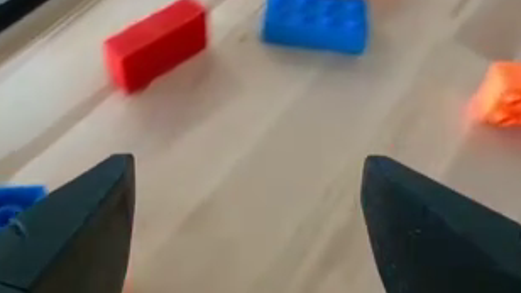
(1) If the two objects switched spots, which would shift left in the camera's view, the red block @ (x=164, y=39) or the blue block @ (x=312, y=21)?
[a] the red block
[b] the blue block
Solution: b
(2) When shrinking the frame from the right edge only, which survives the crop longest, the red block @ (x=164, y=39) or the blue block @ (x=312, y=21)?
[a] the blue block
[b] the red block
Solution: b
